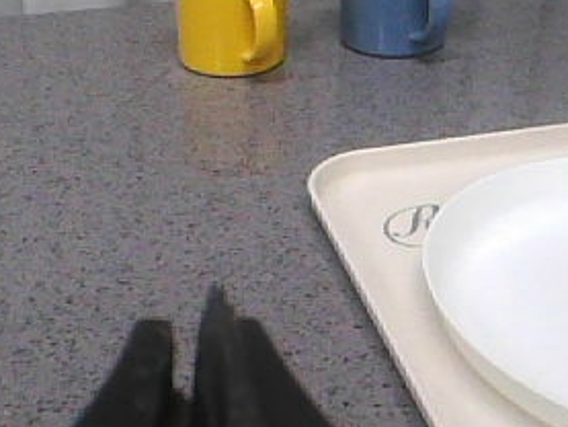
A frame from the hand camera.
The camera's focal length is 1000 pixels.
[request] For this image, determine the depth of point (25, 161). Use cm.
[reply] Its depth is about 52.1 centimetres.
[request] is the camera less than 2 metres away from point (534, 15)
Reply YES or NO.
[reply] YES.
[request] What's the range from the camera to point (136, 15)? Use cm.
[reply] It's roughly 71.3 centimetres from the lens.
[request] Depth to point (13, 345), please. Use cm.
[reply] Maybe 38.6 centimetres.
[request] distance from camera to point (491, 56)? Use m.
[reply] Looks like 0.636 metres.
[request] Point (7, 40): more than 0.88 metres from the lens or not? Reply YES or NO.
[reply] NO.
